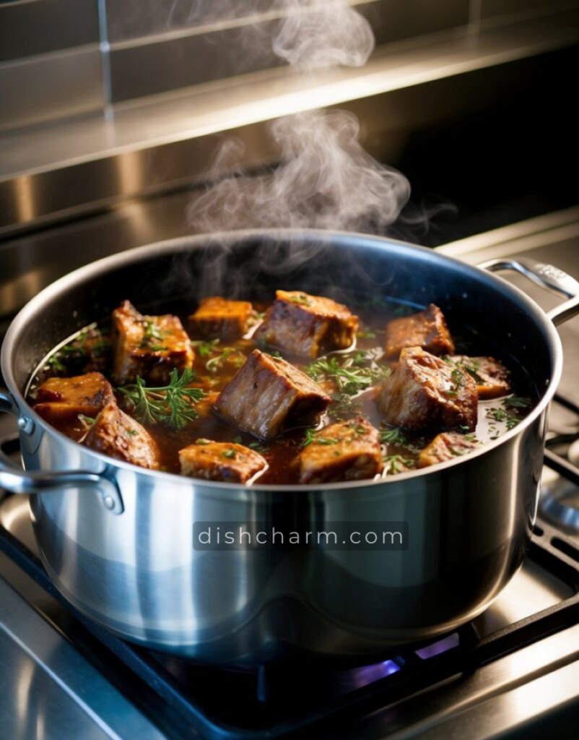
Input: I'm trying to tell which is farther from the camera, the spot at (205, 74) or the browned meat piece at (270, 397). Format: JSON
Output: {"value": "spot at (205, 74)"}
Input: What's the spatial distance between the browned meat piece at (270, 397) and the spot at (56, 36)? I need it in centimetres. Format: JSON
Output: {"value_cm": 28.5}
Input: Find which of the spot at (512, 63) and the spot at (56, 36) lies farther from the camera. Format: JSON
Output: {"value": "spot at (512, 63)"}
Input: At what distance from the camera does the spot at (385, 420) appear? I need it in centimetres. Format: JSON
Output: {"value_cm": 81.3}
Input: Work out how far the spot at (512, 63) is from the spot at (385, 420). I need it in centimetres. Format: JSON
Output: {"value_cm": 40.1}
